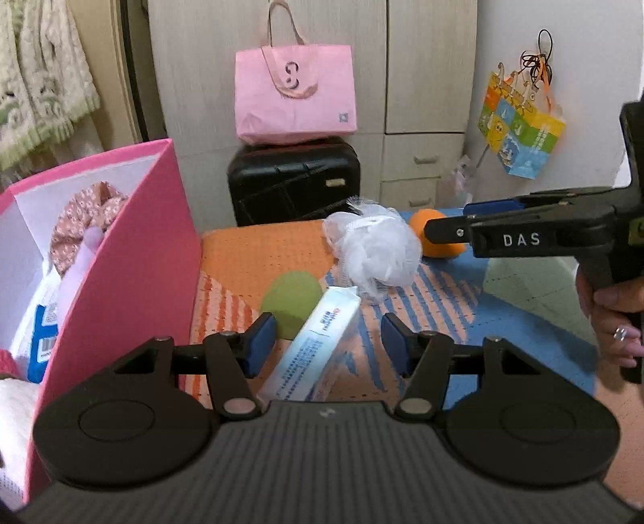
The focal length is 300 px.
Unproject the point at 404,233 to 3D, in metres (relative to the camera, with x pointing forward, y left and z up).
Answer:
(0.211, -0.057, 0.011)

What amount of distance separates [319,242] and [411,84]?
84.5 cm

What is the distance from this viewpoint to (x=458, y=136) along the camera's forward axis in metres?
1.016

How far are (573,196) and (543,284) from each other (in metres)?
0.094

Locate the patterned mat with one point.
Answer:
[250,258]

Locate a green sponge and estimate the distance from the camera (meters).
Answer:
(292, 298), 0.178 meters

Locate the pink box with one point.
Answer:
[121, 250]

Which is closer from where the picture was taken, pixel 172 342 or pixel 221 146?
pixel 172 342

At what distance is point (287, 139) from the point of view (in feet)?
2.508

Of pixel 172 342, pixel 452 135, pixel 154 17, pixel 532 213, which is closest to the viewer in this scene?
pixel 172 342

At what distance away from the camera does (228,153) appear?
0.886 meters

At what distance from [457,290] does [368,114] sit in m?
0.827

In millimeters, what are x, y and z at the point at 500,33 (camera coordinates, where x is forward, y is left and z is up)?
(666, -574, 707)

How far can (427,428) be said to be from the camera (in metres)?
0.049

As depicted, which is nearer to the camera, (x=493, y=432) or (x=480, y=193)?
(x=493, y=432)

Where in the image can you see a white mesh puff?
[374, 250]

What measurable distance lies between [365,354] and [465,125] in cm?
109.3

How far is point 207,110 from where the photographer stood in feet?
2.569

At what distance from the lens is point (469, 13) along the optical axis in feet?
2.300

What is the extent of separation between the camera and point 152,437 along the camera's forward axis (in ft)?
0.140

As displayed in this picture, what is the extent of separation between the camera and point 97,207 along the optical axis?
7.00 inches
